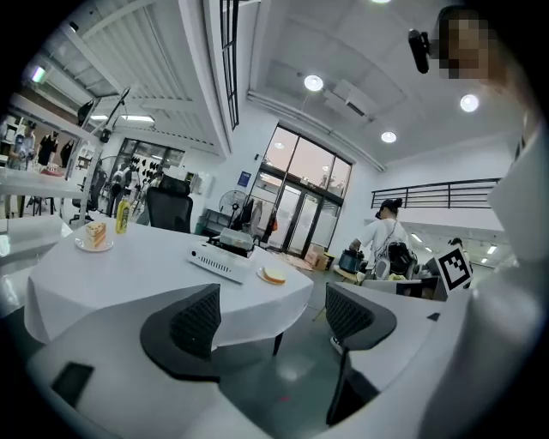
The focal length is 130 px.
Estimate how far the stove at (x=218, y=260) lies from the spot at (x=379, y=180) in the physical scene. (in m) Digits only.
6.83
Looking at this photo, is the stove at (x=218, y=260) or the spot at (x=268, y=210) farther from where the picture was taken?
spot at (x=268, y=210)
The spot at (x=256, y=155) or the spot at (x=379, y=180): which one is nearer the camera?
spot at (x=256, y=155)
What is the depth value of the spot at (x=274, y=121)? (in m) Digits only.
4.07
camera distance: the spot at (x=221, y=144) less than the spot at (x=248, y=116)? Answer yes or no.
Yes.
Is the separation between the spot at (x=372, y=177) and the camera under 10 meters? Answer yes or no.
Yes.
